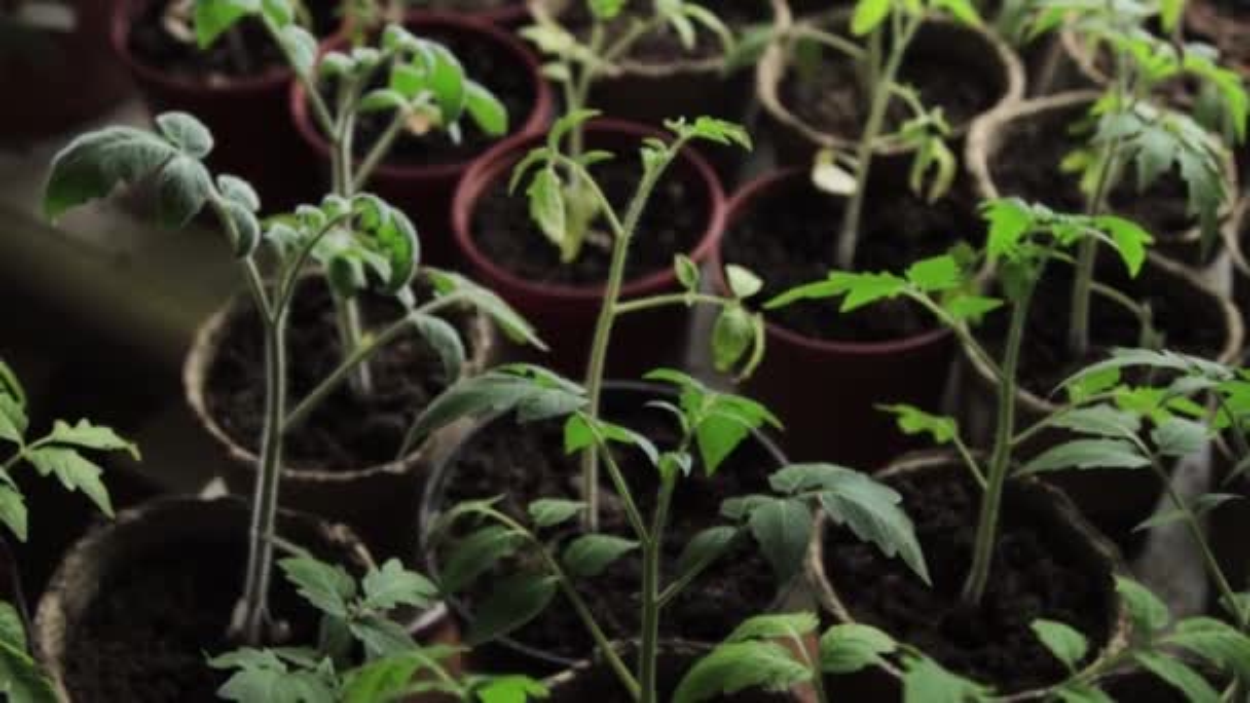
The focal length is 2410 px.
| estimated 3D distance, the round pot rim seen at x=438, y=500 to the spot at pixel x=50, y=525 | 14.2 cm |
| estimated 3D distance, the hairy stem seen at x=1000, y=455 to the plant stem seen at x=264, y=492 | 18.7 cm |
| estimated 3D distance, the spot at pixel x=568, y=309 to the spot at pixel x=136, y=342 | 18.0 cm |
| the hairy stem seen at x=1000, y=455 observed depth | 60.5 cm |
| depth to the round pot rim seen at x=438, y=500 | 67.3 cm |
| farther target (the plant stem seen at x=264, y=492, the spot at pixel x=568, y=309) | The spot at pixel x=568, y=309 |
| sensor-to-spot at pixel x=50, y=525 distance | 74.0 cm |
